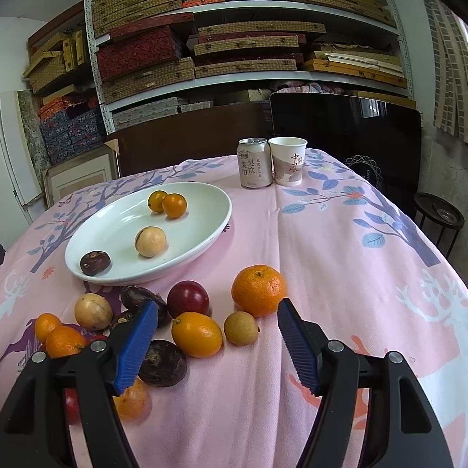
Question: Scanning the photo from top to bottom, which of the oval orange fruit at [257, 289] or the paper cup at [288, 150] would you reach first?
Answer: The paper cup.

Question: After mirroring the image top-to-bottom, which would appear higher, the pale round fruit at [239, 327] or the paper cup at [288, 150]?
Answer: The pale round fruit.

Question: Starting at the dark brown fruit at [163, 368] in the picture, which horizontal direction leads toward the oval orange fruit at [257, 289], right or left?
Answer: Right.

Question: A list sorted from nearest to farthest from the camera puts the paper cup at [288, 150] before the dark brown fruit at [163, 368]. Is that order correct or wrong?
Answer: Wrong.

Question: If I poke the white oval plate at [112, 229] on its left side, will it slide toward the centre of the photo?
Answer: Yes.

